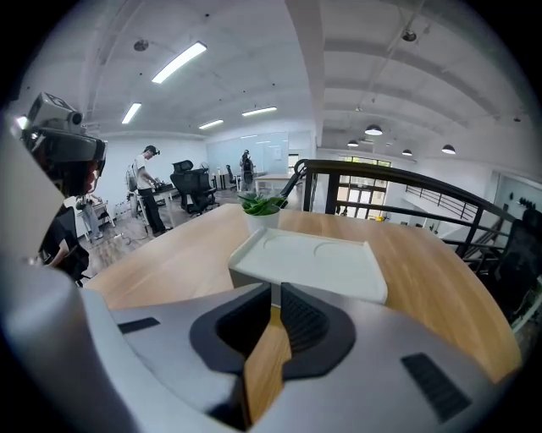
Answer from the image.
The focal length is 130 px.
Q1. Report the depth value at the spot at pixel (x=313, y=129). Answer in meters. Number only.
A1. 3.89

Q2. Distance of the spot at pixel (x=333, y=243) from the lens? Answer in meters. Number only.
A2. 0.25

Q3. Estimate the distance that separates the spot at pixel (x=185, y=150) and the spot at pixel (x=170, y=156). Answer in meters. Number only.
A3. 0.71

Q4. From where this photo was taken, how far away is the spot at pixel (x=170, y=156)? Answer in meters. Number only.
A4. 3.98

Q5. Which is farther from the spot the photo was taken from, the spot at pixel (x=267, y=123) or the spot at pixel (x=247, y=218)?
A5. spot at pixel (x=267, y=123)

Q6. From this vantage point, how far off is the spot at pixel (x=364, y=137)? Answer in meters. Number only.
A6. 4.16

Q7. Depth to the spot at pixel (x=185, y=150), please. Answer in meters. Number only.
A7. 4.47

